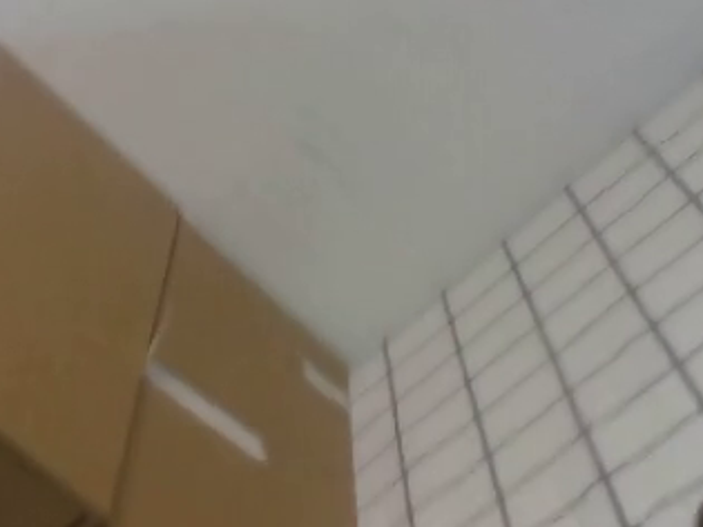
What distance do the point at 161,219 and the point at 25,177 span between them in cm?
12.0

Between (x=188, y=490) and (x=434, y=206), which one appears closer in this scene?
(x=188, y=490)

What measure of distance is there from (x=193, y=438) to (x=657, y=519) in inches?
7.33

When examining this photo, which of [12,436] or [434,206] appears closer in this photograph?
[12,436]

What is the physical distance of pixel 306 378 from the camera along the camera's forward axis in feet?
2.336

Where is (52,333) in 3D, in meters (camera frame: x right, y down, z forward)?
(-0.112, 0.026, 0.500)

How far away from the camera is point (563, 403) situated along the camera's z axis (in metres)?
0.572

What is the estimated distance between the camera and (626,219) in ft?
2.169

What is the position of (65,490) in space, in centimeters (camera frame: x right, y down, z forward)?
(-9.3, 7.4, 43.2)

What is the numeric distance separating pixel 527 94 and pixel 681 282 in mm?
182

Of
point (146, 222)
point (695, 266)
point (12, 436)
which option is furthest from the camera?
point (146, 222)

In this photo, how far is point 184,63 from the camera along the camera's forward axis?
70.1 centimetres

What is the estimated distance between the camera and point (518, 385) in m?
0.614

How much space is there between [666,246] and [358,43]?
0.196 metres

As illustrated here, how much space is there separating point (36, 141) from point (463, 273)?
0.256m

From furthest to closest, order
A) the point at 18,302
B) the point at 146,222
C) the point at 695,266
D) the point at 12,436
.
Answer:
the point at 146,222 → the point at 695,266 → the point at 18,302 → the point at 12,436

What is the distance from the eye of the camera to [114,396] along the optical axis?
50.3 centimetres

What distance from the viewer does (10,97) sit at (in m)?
0.642

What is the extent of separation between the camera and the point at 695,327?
1.777 ft

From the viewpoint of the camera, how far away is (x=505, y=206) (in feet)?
2.453

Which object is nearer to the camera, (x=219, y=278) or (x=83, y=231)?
(x=83, y=231)

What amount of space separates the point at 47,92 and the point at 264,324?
16.5 cm

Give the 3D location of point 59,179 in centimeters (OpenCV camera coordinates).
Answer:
(-13.5, -3.9, 61.8)
